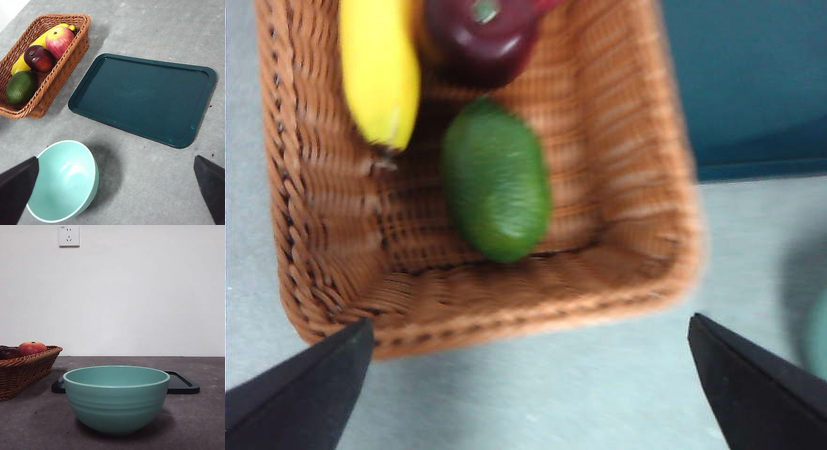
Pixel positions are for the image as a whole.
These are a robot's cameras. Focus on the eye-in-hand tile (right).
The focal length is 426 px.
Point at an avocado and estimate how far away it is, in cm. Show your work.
Location: (497, 181)
Edge pixels: (484, 98), (508, 261)
Span in pixels = sqrt((508 - 484)**2 + (261 - 98)**2) = 165 px
Physical span ~ 8.5 cm
Depth = focal length * physical span / span in pixels = 426 * 8.5 / 165 = 21.9 cm
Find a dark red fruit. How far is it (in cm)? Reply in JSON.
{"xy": [482, 38], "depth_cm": 20.6}
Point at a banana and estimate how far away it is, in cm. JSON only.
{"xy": [379, 68], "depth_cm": 20.9}
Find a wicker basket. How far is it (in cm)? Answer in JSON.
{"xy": [629, 263], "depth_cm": 22.9}
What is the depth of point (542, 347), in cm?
25.5
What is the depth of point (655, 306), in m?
0.204
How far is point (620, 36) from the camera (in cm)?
23.8
